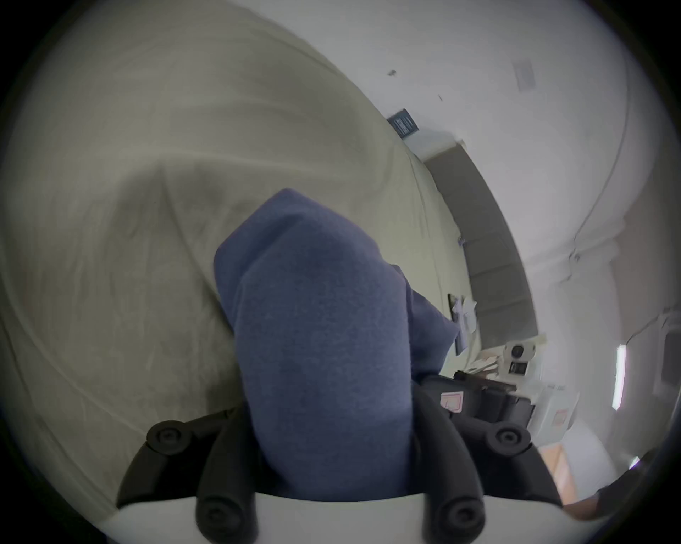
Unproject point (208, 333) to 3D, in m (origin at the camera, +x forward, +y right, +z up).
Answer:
(0.072, -0.057, -0.026)

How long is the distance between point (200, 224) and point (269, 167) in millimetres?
67

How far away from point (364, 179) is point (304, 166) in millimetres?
117

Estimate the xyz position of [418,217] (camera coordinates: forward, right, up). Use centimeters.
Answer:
(43.8, 18.1, 12.8)

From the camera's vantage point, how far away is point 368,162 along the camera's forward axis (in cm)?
27.8

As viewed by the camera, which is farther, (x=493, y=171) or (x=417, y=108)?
(x=493, y=171)

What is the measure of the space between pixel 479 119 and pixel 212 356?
150.9 cm

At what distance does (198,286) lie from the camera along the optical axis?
0.074m

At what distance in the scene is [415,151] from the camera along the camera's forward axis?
1108 mm

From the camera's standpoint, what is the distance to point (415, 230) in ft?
1.261

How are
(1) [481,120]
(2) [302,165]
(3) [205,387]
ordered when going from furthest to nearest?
(1) [481,120] > (2) [302,165] > (3) [205,387]

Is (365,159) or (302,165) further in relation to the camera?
(365,159)

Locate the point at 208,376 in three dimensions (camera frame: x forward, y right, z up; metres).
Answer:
(0.066, -0.056, -0.044)

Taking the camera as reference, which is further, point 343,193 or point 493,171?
point 493,171

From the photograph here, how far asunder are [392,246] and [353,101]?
370 mm

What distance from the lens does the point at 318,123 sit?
194mm

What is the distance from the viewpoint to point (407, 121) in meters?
0.898

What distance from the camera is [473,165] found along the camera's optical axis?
34.31 inches

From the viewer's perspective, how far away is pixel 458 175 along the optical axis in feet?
3.005

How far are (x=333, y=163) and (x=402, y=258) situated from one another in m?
0.157

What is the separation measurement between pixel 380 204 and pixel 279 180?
175 mm

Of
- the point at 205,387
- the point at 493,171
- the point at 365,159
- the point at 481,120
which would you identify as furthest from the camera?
the point at 493,171

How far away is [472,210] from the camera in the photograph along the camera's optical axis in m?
0.836
